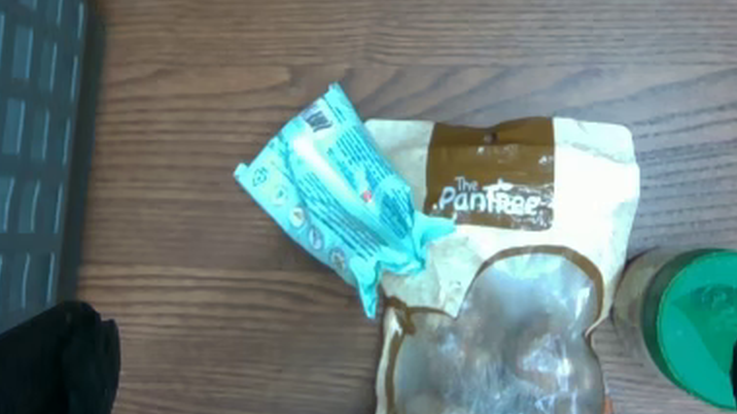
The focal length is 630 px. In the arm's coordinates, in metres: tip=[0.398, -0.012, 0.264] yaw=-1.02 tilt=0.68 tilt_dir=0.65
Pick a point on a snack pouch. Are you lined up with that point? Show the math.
Snack pouch: at (491, 381)
Spot straight below the gripper: (440, 282)
Error right in the image ≈ 0.025 m
Error up in the image ≈ -0.048 m
Image right, in the arm's axes = (cos(yaw), sin(yaw)) = (cos(-1.02), sin(-1.02)) = (0.523, -0.852)
Image up, in the arm's axes = (-sin(yaw), cos(yaw)) = (0.852, 0.523)
Move = error right × image right + error up × image up = 0.025 × (0.523, -0.852) + (-0.048) × (0.852, 0.523) = (-0.028, -0.046) m
Goal = tip + move = (0.398, -0.012) + (-0.028, -0.046) = (0.370, -0.058) m
Distance to move = √((-0.028)² + (-0.046)²) = 0.054 m
Lined up (within 0.02 m)? 0.054 ≥ 0.02, so no
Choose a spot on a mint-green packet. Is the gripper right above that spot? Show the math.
Mint-green packet: at (321, 181)
Spot straight below the gripper: (440, 282)
Error right in the image ≈ -0.064 m
Error up in the image ≈ 0.051 m
Image right, in the arm's axes = (cos(yaw), sin(yaw)) = (cos(-1.02), sin(-1.02)) = (0.523, -0.852)
Image up, in the arm's axes = (-sin(yaw), cos(yaw)) = (0.852, 0.523)
Move = error right × image right + error up × image up = -0.064 × (0.523, -0.852) + 0.051 × (0.852, 0.523) = (0.010, 0.081) m
Goal = tip + move = (0.398, -0.012) + (0.010, 0.081) = (0.408, 0.069) m
Distance to move = √(0.010² + 0.081²) = 0.082 m
Lined up (within 0.02 m)? 0.082 ≥ 0.02, so no
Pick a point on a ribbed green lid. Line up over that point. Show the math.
Ribbed green lid: at (710, 284)
Spot straight below the gripper: (440, 282)
Error right in the image ≈ 0.115 m
Error up in the image ≈ 0.002 m
Image right, in the arm's axes = (cos(yaw), sin(yaw)) = (cos(-1.02), sin(-1.02)) = (0.523, -0.852)
Image up, in the arm's axes = (-sin(yaw), cos(yaw)) = (0.852, 0.523)
Move = error right × image right + error up × image up = 0.115 × (0.523, -0.852) + 0.002 × (0.852, 0.523) = (0.062, -0.097) m
Goal = tip + move = (0.398, -0.012) + (0.062, -0.097) = (0.460, -0.109) m
Distance to move = √(0.062² + (-0.097)²) = 0.115 m
Already lined up (within 0.02 m)? 0.115 ≥ 0.02, so no
